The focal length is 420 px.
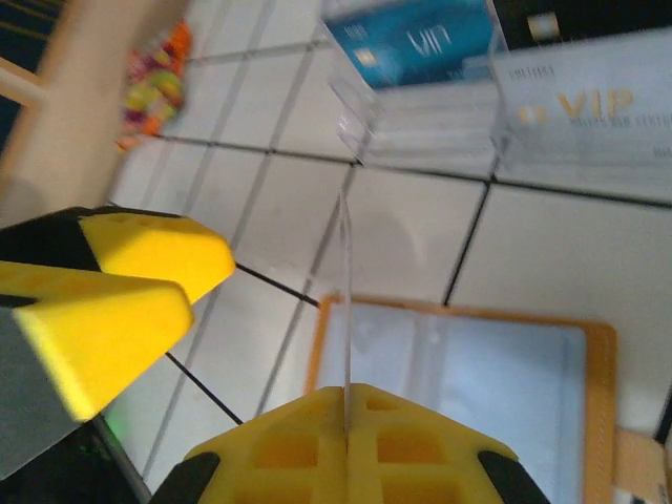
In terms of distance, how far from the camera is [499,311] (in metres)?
0.20

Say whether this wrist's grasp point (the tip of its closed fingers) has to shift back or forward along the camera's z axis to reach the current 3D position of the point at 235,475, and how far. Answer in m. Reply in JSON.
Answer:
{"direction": "back", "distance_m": 0.035}

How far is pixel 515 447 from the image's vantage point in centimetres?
17.5

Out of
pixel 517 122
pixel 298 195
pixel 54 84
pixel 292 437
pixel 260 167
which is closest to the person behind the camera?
pixel 292 437

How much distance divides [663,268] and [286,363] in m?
0.21

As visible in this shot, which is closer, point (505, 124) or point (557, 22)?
point (557, 22)

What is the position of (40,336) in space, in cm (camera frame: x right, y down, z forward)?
(-7.0, 1.9, 9.7)

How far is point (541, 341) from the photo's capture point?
0.597 feet

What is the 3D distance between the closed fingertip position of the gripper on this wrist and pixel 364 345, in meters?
0.15

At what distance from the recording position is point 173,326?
0.383 ft

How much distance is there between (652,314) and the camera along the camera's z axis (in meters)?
0.16

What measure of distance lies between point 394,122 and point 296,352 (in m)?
0.17

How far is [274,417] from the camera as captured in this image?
0.07m

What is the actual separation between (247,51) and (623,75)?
366 millimetres

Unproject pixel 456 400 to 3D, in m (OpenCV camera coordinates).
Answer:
(0.057, 0.068, 0.196)

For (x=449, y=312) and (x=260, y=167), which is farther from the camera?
(x=260, y=167)

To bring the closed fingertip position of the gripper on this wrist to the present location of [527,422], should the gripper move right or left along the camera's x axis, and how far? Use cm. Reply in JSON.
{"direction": "right", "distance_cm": 8.0}

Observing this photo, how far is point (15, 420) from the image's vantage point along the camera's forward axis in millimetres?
105

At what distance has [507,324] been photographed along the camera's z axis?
7.69 inches

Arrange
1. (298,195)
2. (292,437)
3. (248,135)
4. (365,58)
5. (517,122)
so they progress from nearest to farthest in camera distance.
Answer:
(292,437)
(517,122)
(365,58)
(298,195)
(248,135)

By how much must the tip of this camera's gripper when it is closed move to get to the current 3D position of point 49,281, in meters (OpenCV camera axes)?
(-0.080, -0.027, 0.020)

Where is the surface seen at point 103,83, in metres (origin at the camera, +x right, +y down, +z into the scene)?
(-0.333, -0.248, 0.589)

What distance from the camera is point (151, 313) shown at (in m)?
0.11

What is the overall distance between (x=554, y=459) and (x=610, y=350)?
49 mm

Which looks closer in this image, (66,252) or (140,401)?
(66,252)

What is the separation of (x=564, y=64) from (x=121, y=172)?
1.808 feet

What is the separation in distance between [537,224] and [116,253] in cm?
19.0
